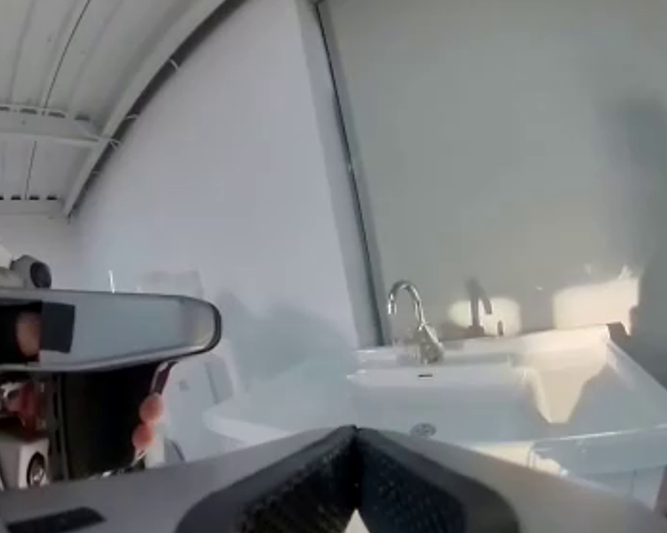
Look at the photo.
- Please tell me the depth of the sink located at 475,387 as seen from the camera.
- About 0.629m.
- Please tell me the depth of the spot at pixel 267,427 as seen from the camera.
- About 0.539m.
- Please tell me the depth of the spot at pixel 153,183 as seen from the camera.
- About 1.697m.
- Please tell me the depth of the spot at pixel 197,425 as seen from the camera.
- About 1.279m.
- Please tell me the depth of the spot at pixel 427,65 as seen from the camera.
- About 0.914m.
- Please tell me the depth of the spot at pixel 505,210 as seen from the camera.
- About 0.798m.
